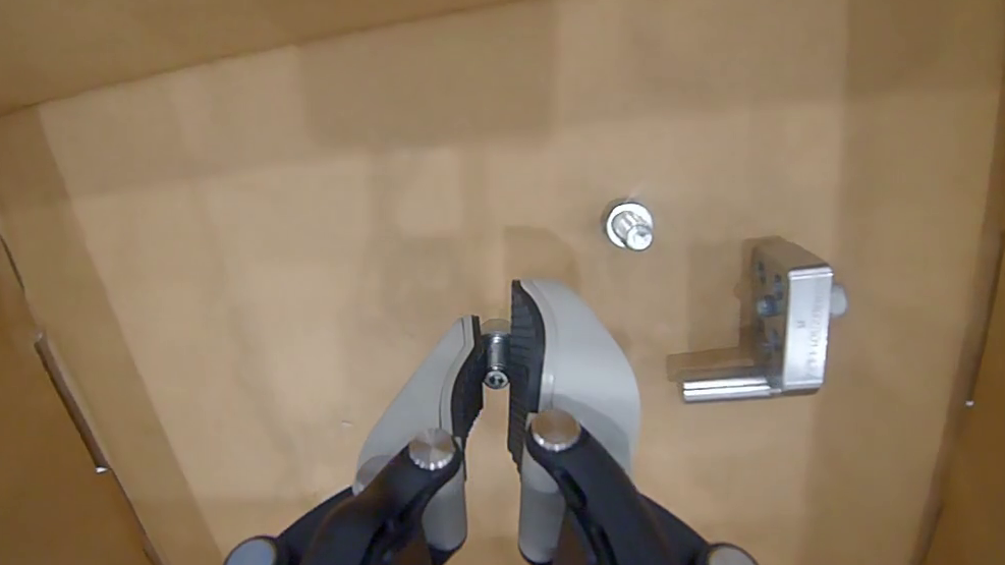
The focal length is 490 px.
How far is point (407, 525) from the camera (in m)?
0.078
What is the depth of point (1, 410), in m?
0.142
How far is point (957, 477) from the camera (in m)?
0.152
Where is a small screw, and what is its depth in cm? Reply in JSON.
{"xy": [496, 361], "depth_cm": 12.2}
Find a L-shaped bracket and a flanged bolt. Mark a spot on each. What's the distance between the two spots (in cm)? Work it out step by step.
L-shaped bracket: at (781, 335), depth ≈ 12.4 cm
Flanged bolt: at (630, 222), depth ≈ 12.8 cm
Difference across the image ≈ 4.7 cm
Depth difference = 12.8 − 12.4 = 0.4 cm
Distance = √(difference across the image² + depth difference²) = √(4.7² + 0.4²) = 4.7 cm
